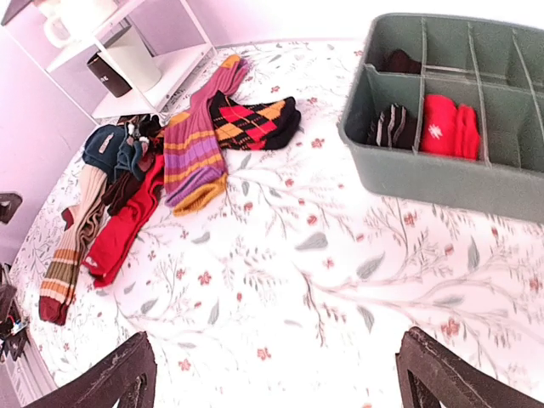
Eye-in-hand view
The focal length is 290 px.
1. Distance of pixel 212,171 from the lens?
Approx. 34.2 cm.
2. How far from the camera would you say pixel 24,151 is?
Approx. 51.3 cm.
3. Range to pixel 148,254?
Approx. 34.6 cm.
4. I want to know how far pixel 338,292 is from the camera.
Approx. 24.2 cm.
